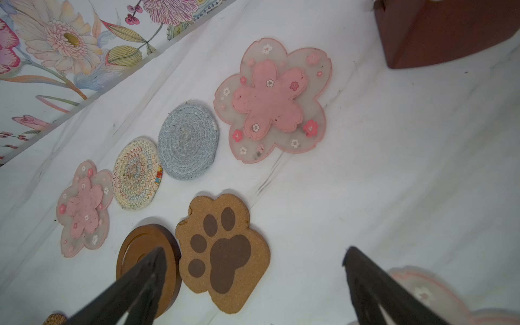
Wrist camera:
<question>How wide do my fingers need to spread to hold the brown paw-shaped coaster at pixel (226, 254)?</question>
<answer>11.9 cm</answer>
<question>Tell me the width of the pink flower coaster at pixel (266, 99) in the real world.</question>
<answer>14.3 cm</answer>
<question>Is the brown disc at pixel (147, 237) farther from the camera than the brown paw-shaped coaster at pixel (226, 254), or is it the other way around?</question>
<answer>the brown disc</answer>
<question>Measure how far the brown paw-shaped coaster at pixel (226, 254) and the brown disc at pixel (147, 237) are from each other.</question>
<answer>12.2 cm</answer>
